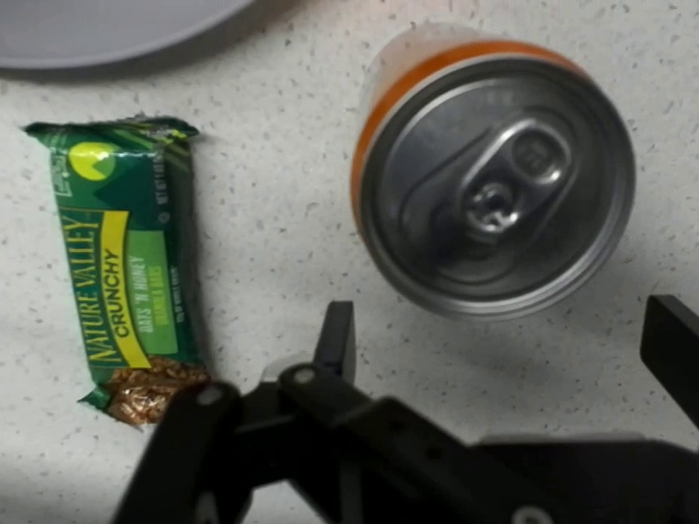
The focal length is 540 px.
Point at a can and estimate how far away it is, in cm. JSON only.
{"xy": [493, 161], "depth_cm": 10.2}
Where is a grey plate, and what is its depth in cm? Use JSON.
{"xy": [5, 34], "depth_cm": 16.9}
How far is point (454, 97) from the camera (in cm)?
9.8
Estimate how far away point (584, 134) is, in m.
0.103
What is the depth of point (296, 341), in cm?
23.9
